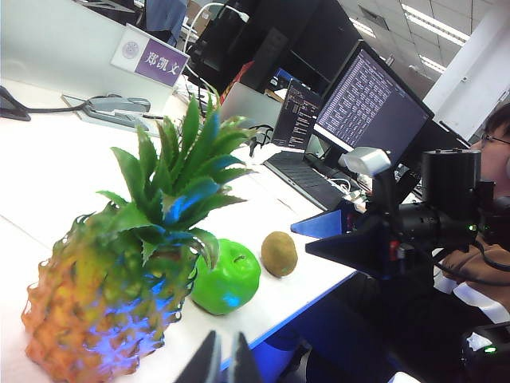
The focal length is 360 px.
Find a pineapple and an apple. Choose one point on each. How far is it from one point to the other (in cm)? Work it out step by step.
Pineapple: pixel (103, 294), depth ≈ 21.3 cm
Apple: pixel (227, 276), depth ≈ 38.1 cm
Offset in the image plane ≈ 6.4 cm
Depth offset = 38.1 - 21.3 = 16.8 cm
Distance = sqrt(offset in the image plane^2 + depth offset^2) = sqrt(6.4^2 + 16.8^2) = 18.0 cm
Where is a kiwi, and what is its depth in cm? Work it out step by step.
Pixel: (280, 254)
Edge pixels: (278, 231), (278, 278)
Span in the image = 278 - 231 = 47 px
Real span ≈ 7.0 cm
Distance = focal length * real span / span in the image = 360 * 7.0 / 47 = 53.6 cm
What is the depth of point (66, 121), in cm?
60.5
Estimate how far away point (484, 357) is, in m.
0.435
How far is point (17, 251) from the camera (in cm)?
33.0
